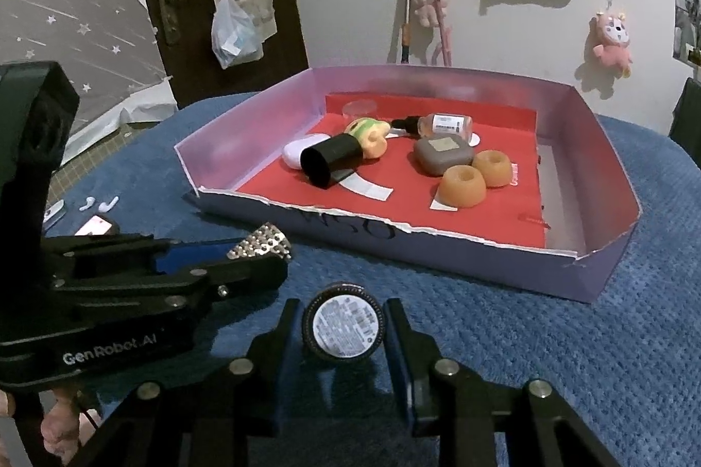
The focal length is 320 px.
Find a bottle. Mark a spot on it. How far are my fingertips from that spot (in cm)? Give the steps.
Where the fingertips would meet: pixel (344, 314), depth ≈ 12.9 cm
Bottle: pixel (343, 326), depth ≈ 10.5 cm
Forward = object depth - fingertip depth = 10.5 - 12.9 = -2.4 cm
Right of the fingertips ≈ -0.1 cm
Down from the fingertips ≈ -0.3 cm
Distance = √(forward² + right² + down²) = √((-2.4)² + (-0.1)² + (-0.3)²) = 2.4 cm
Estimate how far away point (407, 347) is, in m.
0.086
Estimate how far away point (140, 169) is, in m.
0.394
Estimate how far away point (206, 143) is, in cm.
25.7
